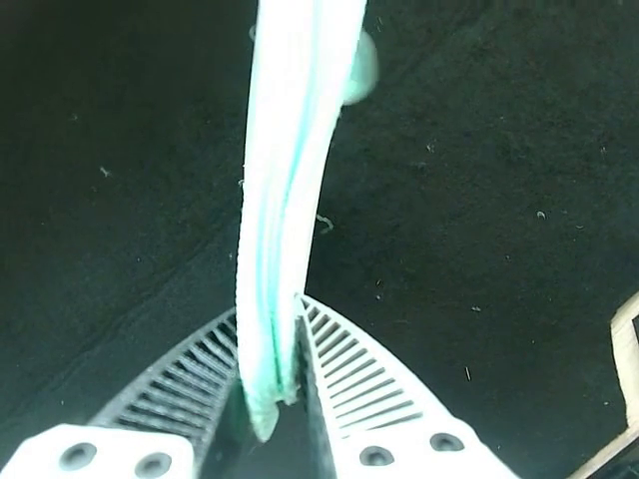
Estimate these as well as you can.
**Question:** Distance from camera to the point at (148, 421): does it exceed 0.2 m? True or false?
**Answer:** False

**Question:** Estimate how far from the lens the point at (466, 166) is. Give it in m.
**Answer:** 0.294

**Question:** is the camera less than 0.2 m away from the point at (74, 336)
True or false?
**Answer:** False

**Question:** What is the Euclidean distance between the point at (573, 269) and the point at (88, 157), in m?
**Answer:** 0.354

